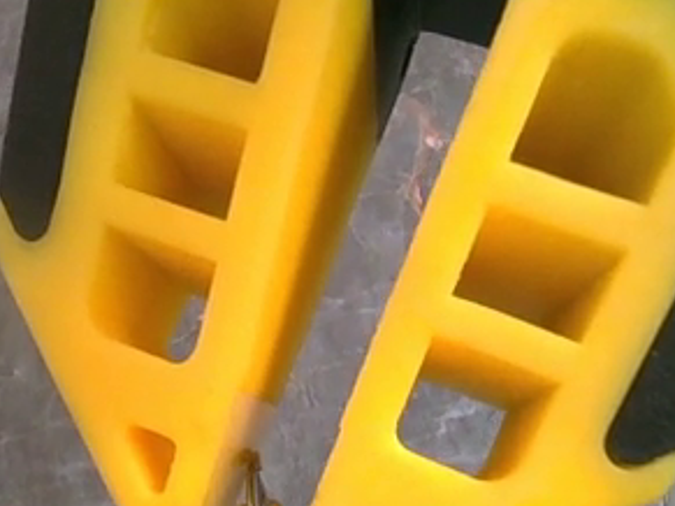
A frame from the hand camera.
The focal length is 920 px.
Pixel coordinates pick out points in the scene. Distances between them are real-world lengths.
- point (349, 381)–point (532, 265) distance: 20.0 cm
- measured depth of point (163, 374): 7.8 cm
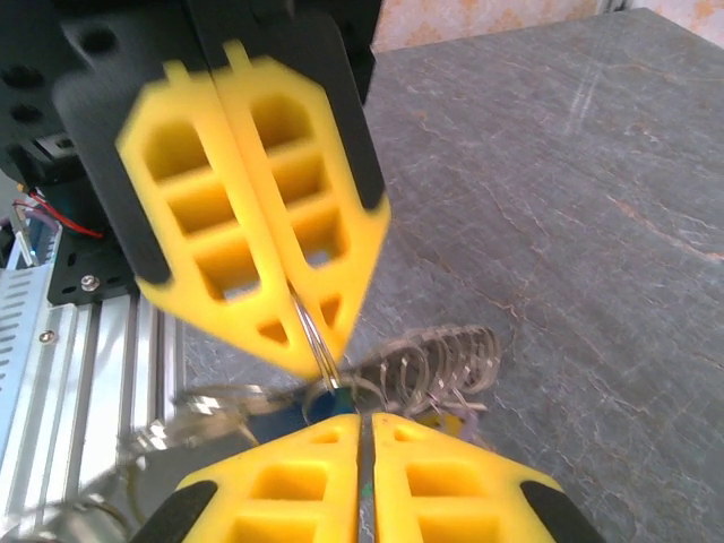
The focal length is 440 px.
- point (598, 59)–the blue tag near (328, 402) distance: 65.1 cm
- measured depth of point (653, 244): 36.7 cm
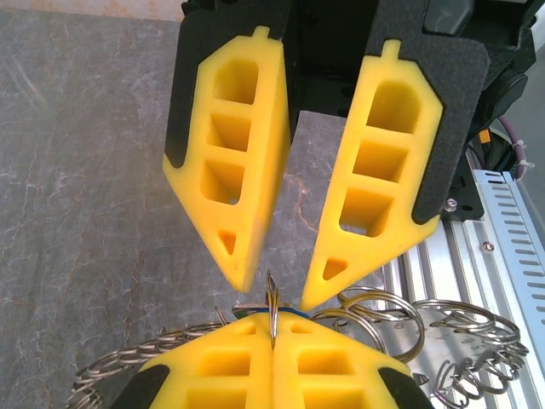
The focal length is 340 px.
- point (343, 198)–point (242, 145) distance: 3.1 cm
- measured depth of point (242, 145): 9.0 cm
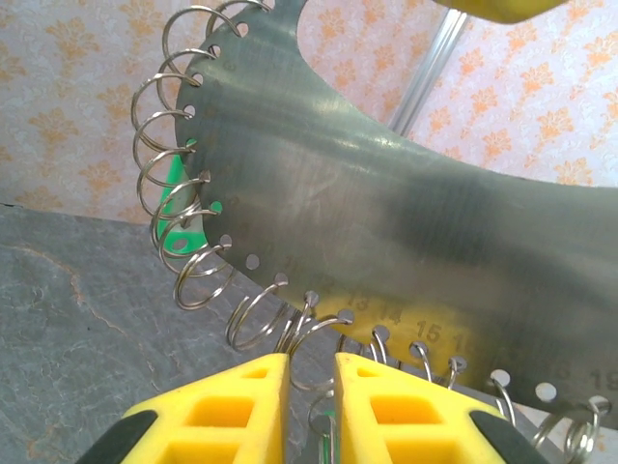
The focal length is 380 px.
- point (381, 333)–point (87, 83) distance: 59.0 cm
- measured depth of point (87, 83): 52.5 cm
